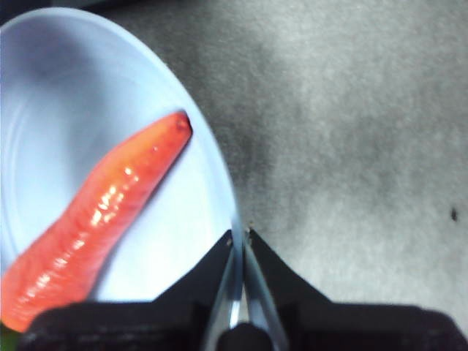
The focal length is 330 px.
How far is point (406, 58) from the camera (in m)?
0.14
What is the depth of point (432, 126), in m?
0.14
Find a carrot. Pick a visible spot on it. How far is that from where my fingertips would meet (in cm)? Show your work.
Where the fingertips would meet: pixel (242, 253), depth ≈ 12.3 cm
Carrot: pixel (54, 274), depth ≈ 16.1 cm
Forward = object depth - fingertip depth = 16.1 - 12.3 = 3.8 cm
Right of the fingertips ≈ -9.1 cm
Down from the fingertips ≈ 1.9 cm
Straight-line distance = sqrt(forward^2 + right^2 + down^2) = sqrt(3.8^2 + (-9.1)^2 + 1.9^2) = 10.0 cm
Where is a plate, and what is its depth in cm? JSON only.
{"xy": [83, 84], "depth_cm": 17.0}
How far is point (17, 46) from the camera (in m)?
0.16
